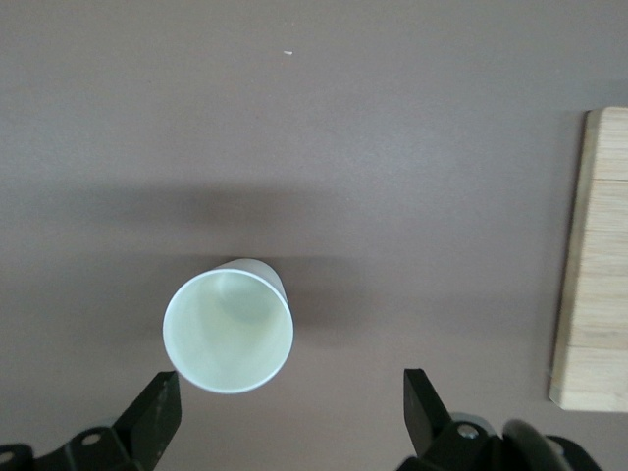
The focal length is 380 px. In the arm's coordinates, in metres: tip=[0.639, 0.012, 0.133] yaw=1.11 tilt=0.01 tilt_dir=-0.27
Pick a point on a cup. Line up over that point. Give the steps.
Cup: pixel (228, 319)
Where the gripper would land: (296, 327)
Offset right in the image ≈ -0.056 m
Offset up in the image ≈ -0.019 m (measured in the arm's xy plane; from this camera angle, the point appears above the landing spot)
Image right, in the arm's axes = (cos(yaw), sin(yaw)) = (cos(1.11), sin(1.11)) = (0.445, 0.896)
Image up, in the arm's axes = (-sin(yaw), cos(yaw)) = (-0.896, 0.445)
Move = offset right × image right + offset up × image up = -0.056 × (0.445, 0.896) + (-0.019) × (-0.896, 0.445) = (-0.008, -0.059) m
Goal = tip + move = (0.639, 0.012) + (-0.008, -0.059) = (0.631, -0.047) m
Length of the move = √((-0.008)² + (-0.059)²) = 0.060 m
Already lined up (within 0.02 m)? 0.060 ≥ 0.02, so no
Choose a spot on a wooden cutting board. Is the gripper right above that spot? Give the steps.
Wooden cutting board: pixel (590, 375)
Where the gripper would land: (296, 327)
Offset right in the image ≈ 0.229 m
Offset up in the image ≈ -0.070 m
Image right, in the arm's axes = (cos(yaw), sin(yaw)) = (cos(1.11), sin(1.11)) = (0.445, 0.896)
Image up, in the arm's axes = (-sin(yaw), cos(yaw)) = (-0.896, 0.445)
Move = offset right × image right + offset up × image up = 0.229 × (0.445, 0.896) + (-0.070) × (-0.896, 0.445) = (0.165, 0.174) m
Goal = tip + move = (0.639, 0.012) + (0.165, 0.174) = (0.804, 0.186) m
Length of the move = √(0.165² + 0.174²) = 0.240 m
Lined up (within 0.02 m)? 0.240 ≥ 0.02, so no
